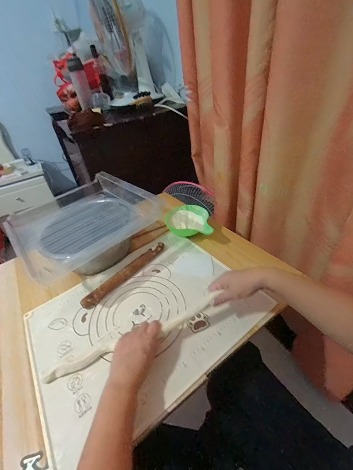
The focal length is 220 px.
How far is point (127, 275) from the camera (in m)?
0.619
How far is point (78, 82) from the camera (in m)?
1.103
